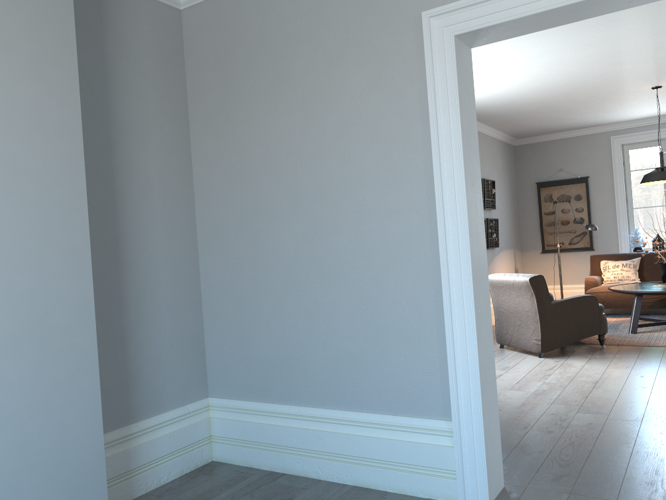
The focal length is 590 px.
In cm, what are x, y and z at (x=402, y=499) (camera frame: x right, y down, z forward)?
(32, 114, 271)

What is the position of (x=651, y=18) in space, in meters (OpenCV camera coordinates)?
(2.41, -1.75, 4.44)

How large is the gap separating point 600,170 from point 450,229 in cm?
730

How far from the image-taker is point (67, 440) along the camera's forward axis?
7.92 feet

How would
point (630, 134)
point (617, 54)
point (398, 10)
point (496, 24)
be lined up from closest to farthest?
point (496, 24) < point (398, 10) < point (617, 54) < point (630, 134)

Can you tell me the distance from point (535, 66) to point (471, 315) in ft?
12.3

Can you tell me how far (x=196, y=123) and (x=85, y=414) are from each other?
1744 millimetres

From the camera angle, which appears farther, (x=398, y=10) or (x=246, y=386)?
(x=246, y=386)

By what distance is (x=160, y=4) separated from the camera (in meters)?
3.34

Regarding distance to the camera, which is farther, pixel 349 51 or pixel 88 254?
pixel 349 51

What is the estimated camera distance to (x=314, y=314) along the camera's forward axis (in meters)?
3.05

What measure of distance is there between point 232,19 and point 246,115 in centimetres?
55

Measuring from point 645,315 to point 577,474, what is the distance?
18.7ft

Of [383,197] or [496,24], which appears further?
[383,197]

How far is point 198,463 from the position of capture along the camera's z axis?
10.9 ft

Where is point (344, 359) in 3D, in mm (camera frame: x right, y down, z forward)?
(60, 548, 2961)

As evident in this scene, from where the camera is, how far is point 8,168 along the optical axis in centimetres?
227

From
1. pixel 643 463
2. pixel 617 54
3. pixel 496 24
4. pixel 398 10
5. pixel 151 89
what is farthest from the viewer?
pixel 617 54

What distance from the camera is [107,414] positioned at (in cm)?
289

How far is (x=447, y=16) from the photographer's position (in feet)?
8.47

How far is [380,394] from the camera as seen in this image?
9.38 feet

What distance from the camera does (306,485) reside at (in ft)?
9.70

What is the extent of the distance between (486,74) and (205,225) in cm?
347
